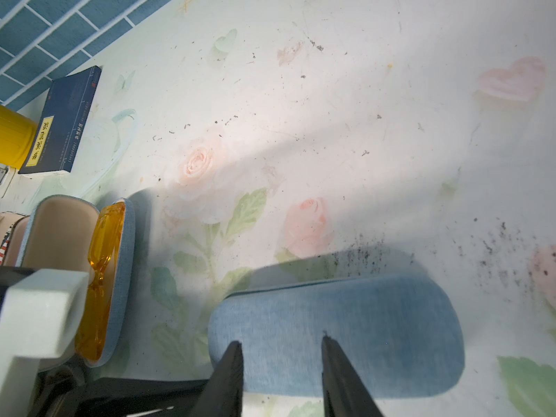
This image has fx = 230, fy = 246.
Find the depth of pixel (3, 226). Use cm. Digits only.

33.5

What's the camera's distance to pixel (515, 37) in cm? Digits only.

17.9

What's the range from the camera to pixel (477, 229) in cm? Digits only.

15.6

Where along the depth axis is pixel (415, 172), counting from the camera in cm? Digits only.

18.0

